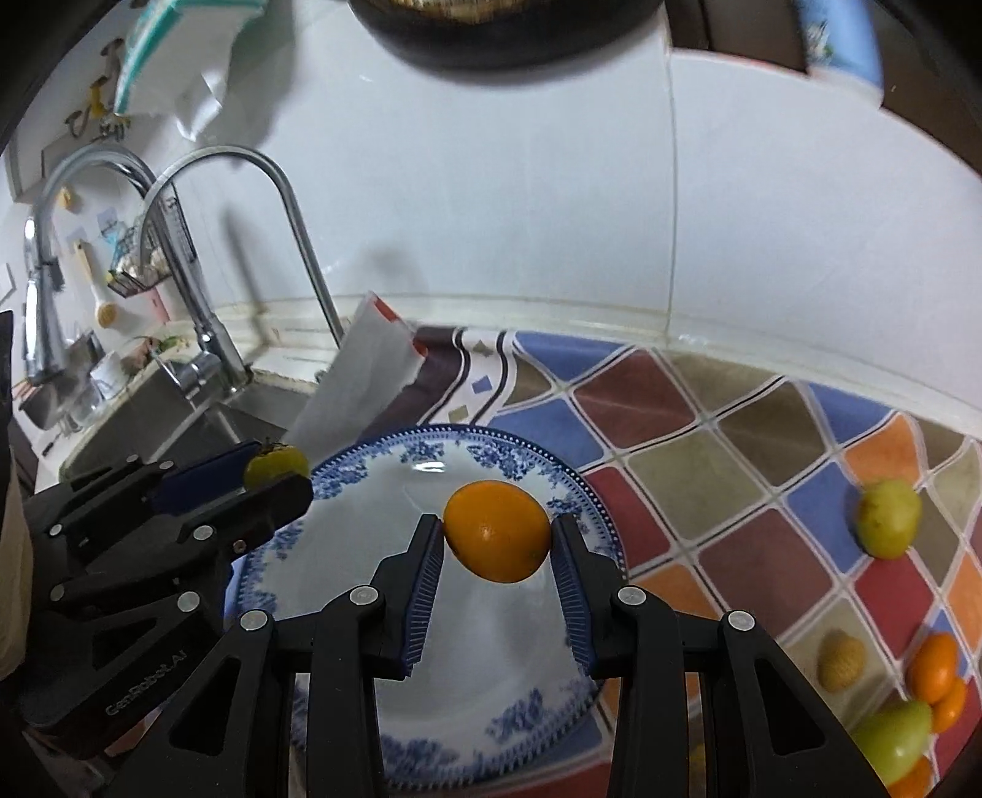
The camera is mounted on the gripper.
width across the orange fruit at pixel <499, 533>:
37 mm
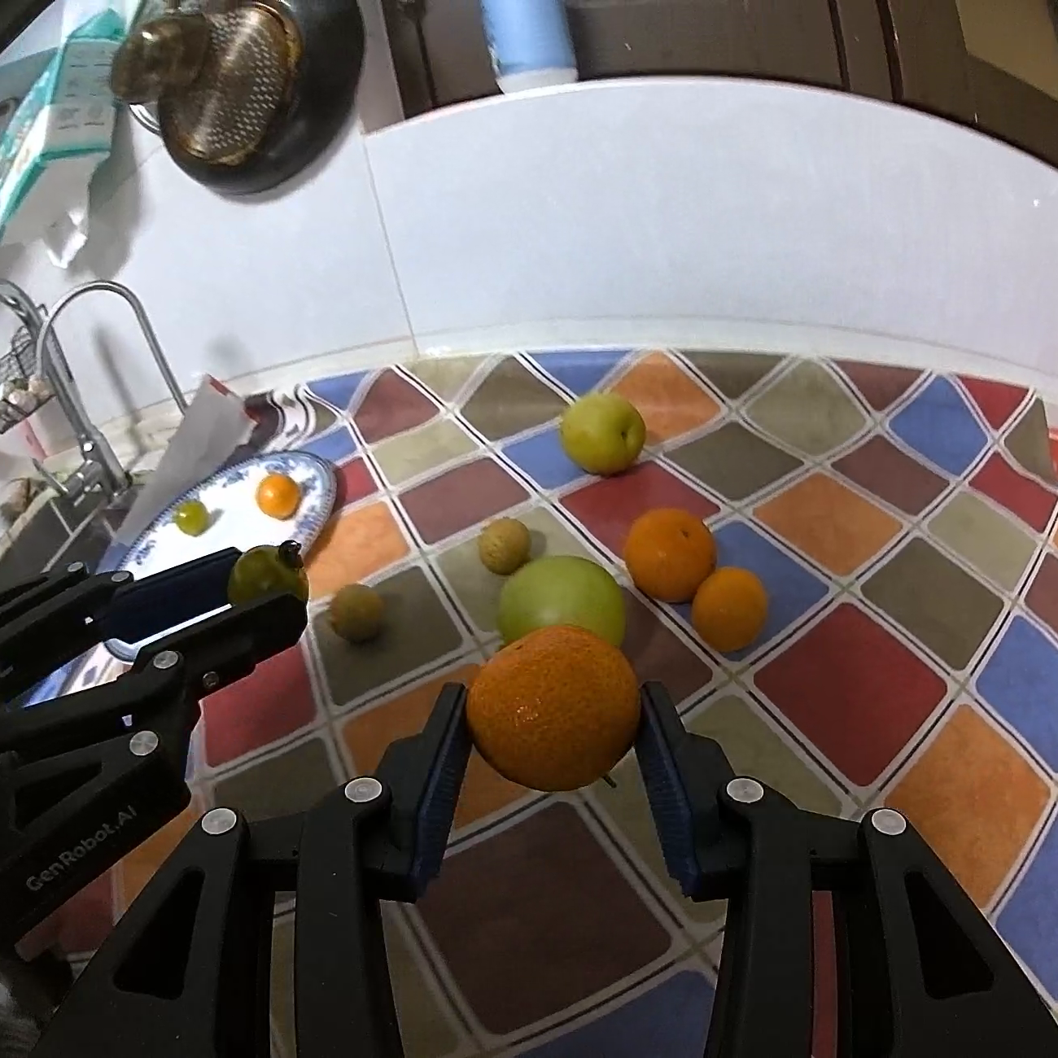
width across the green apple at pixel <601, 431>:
48 mm
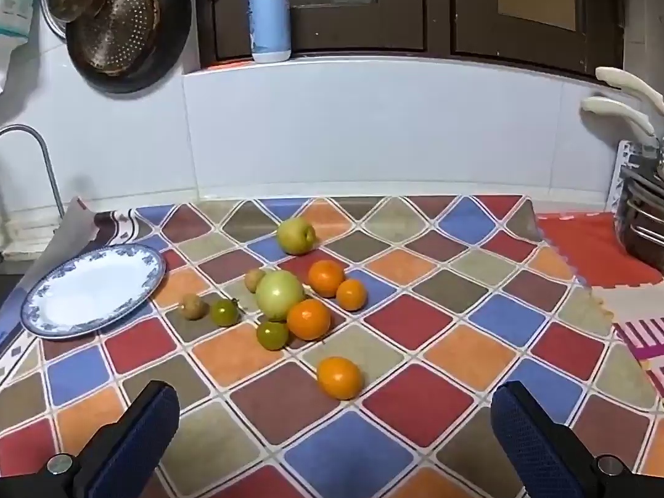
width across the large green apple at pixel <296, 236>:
49 mm
